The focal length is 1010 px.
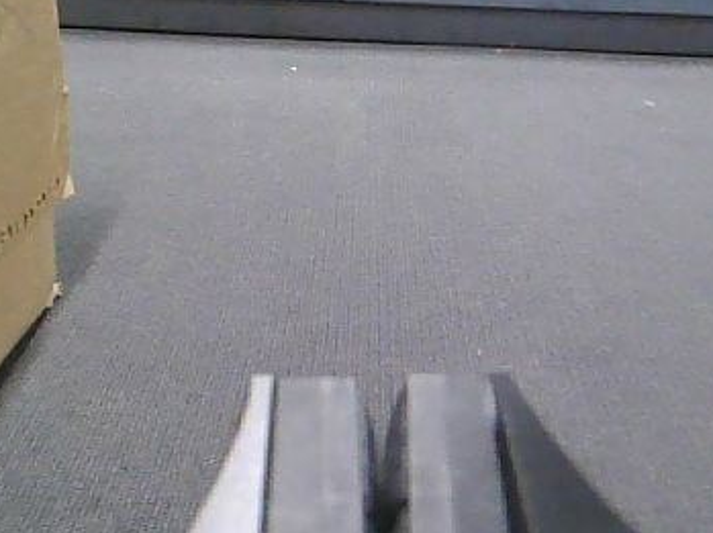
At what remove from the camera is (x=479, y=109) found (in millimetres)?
795

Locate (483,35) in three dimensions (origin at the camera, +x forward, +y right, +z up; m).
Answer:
(0.991, 0.126, 0.230)

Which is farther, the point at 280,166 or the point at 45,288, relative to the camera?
the point at 280,166

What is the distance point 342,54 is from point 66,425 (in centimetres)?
61.5

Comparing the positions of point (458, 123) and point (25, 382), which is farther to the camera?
point (458, 123)

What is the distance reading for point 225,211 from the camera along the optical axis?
0.59 metres

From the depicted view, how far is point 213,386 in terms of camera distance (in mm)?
417

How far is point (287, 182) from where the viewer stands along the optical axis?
2.084 ft

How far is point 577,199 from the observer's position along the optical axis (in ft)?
2.04

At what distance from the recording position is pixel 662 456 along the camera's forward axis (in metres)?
0.39

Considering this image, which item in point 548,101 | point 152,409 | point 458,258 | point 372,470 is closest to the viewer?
point 372,470

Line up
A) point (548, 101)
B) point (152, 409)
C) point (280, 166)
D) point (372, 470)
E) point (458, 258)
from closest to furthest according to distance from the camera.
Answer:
point (372, 470) < point (152, 409) < point (458, 258) < point (280, 166) < point (548, 101)

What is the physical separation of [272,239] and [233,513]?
0.46m

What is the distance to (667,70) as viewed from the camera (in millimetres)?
911

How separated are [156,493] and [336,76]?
573mm

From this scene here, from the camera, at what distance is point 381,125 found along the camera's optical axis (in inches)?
29.53

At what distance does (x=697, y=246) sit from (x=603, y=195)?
0.275 ft

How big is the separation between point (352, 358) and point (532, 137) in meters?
0.34

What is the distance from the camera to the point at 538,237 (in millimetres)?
567

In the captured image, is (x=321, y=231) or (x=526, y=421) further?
(x=321, y=231)

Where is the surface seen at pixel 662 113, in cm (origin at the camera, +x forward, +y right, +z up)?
(79.7, 24.4, 12.2)

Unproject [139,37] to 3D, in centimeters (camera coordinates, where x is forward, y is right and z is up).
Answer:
(98.1, -21.1, 22.4)

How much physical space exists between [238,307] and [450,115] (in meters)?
0.35
